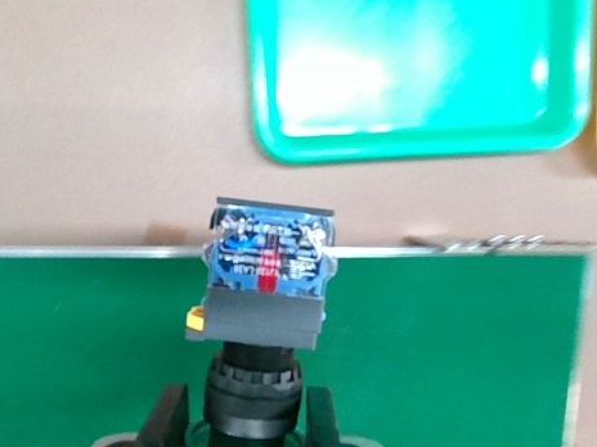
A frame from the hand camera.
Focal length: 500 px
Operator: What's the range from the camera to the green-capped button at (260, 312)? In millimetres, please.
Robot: around 135 mm
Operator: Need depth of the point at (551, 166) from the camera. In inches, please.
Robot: around 16.2 in
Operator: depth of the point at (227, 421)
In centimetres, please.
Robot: around 13.3 cm
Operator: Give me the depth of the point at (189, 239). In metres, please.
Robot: around 0.378 m
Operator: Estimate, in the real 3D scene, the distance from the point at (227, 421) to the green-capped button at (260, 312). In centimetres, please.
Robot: around 3.1 cm
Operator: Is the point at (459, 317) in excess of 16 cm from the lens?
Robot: yes
